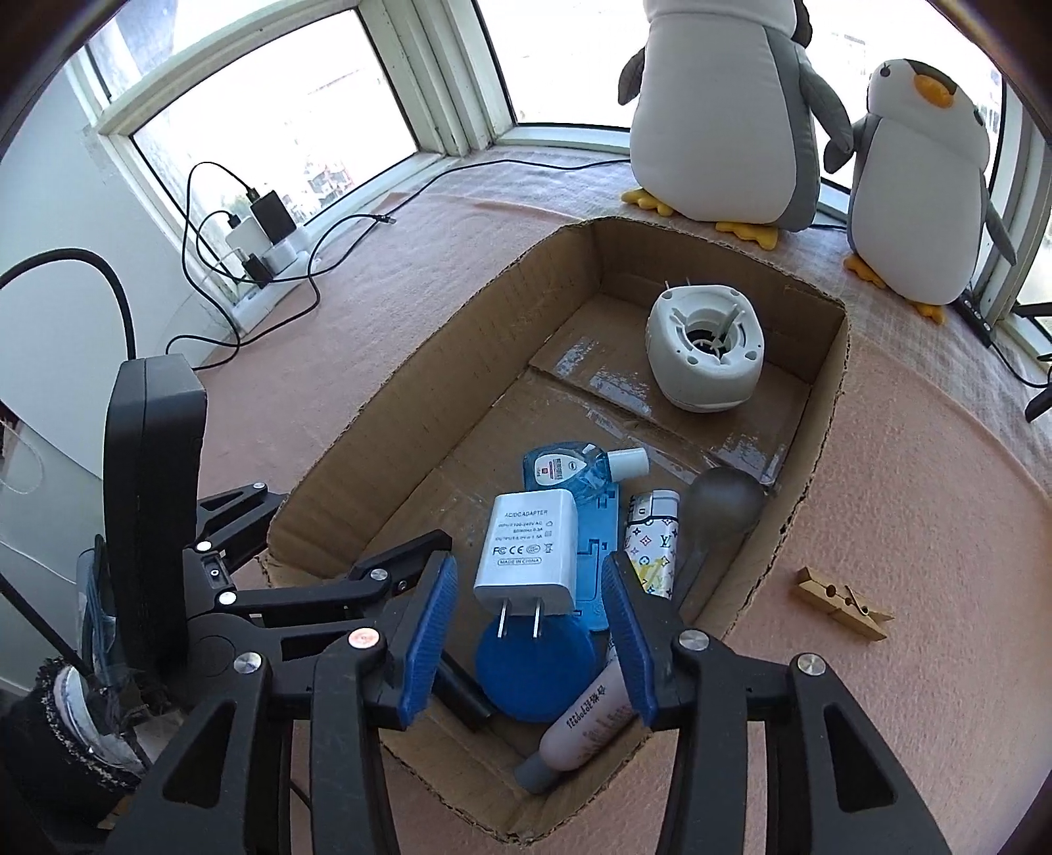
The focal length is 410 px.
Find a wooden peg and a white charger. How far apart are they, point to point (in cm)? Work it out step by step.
Wooden peg: at (845, 602), depth ≈ 13.4 cm
White charger: at (526, 552), depth ≈ 14.5 cm
Gap in the image plane ≈ 14.8 cm
Depth gap = 14.5 − 13.4 = 1.1 cm
Total distance = √(gap in the image plane² + depth gap²) = √(14.8² + 1.1²) = 14.8 cm
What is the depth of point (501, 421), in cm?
22.7
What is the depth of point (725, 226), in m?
0.276
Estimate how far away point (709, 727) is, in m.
0.052
